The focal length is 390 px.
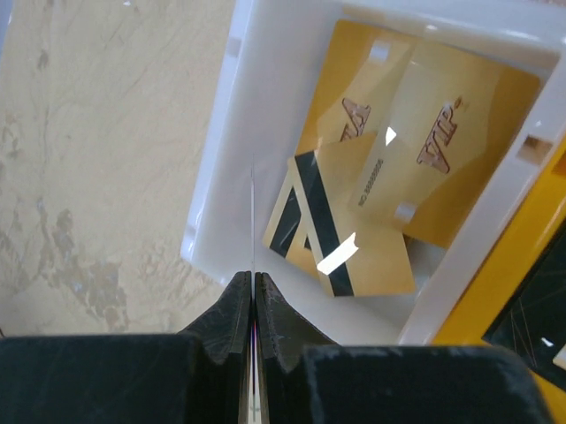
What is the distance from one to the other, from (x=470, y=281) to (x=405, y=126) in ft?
0.278

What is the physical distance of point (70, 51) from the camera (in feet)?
1.089

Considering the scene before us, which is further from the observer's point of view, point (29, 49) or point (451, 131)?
point (29, 49)

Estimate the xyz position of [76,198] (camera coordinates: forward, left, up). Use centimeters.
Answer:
(37.8, 21.1, 1.4)

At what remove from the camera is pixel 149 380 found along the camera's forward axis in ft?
0.099

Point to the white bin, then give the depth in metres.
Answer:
[226,159], 0.175 metres

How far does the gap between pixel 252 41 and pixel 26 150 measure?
0.375 m

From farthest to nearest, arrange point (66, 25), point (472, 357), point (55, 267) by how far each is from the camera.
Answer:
point (55, 267)
point (66, 25)
point (472, 357)

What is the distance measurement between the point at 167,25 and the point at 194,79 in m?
0.045

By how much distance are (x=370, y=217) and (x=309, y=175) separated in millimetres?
40

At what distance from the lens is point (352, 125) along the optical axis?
0.198 m

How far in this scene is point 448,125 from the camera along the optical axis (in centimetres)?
17.6

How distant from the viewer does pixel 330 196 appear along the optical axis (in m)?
0.212

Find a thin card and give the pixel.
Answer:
(252,213)

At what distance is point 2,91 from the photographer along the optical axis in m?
0.410

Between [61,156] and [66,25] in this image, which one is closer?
[66,25]

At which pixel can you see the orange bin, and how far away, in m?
(514, 256), 0.120 m

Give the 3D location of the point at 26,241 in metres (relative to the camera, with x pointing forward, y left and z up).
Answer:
(0.457, 0.322, -0.037)

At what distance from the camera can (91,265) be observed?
39.0cm

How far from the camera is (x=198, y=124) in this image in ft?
0.901
